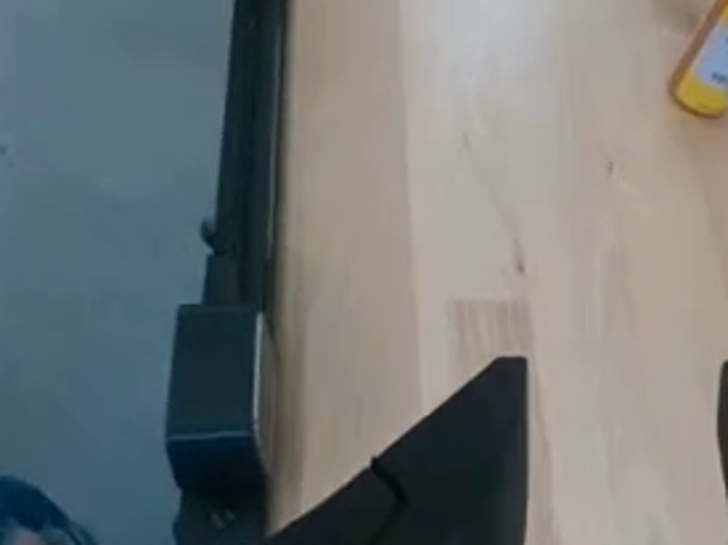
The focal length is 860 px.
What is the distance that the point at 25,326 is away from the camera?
4.063 feet

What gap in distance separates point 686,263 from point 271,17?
0.224 m

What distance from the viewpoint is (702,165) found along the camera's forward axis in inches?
15.77

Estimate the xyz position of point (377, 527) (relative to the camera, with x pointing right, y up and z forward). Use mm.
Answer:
(1, -19, 65)

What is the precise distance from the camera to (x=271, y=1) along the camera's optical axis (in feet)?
1.385

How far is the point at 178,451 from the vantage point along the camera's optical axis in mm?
265

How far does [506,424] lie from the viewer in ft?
0.276

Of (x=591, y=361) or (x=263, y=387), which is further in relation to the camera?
(x=591, y=361)

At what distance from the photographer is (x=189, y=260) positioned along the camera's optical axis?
4.284 ft

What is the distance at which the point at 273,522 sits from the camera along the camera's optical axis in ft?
1.003

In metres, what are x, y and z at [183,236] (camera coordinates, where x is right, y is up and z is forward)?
(-0.249, 0.053, 1.323)

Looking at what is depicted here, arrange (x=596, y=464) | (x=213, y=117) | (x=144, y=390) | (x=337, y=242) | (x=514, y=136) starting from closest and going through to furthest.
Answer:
1. (x=596, y=464)
2. (x=337, y=242)
3. (x=514, y=136)
4. (x=144, y=390)
5. (x=213, y=117)

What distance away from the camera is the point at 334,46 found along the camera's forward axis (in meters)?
0.417

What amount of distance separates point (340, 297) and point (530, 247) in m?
0.085

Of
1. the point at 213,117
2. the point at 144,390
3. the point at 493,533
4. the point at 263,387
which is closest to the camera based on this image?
the point at 493,533

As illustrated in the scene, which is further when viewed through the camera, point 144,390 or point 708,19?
point 144,390

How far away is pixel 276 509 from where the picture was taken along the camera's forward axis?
0.308 meters

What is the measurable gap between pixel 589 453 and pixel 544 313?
6.1cm

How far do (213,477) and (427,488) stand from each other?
22.2 centimetres

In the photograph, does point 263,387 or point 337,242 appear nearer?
point 263,387

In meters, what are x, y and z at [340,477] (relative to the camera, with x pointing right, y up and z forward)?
(-0.007, -0.072, 0.314)

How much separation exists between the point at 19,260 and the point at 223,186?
100.2 centimetres

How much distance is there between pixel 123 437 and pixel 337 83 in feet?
2.842
